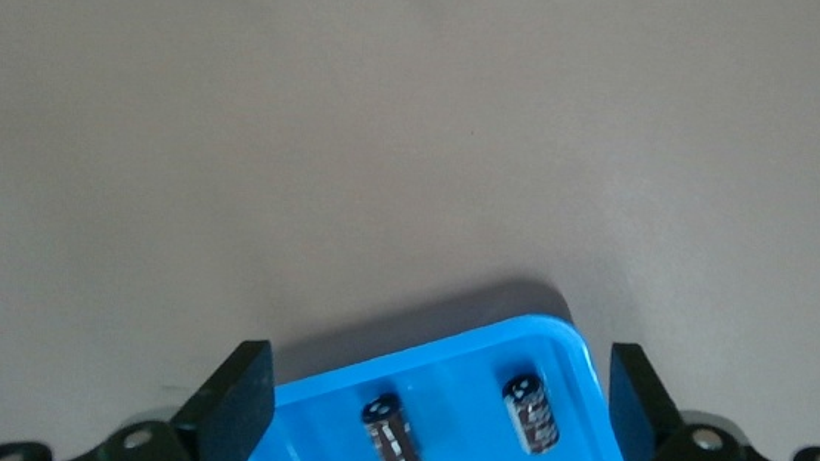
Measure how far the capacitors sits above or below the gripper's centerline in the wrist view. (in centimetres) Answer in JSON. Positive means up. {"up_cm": -15.9}
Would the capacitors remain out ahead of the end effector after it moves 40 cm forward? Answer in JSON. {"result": false}
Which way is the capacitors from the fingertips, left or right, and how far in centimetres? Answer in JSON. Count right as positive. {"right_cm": -5.1}
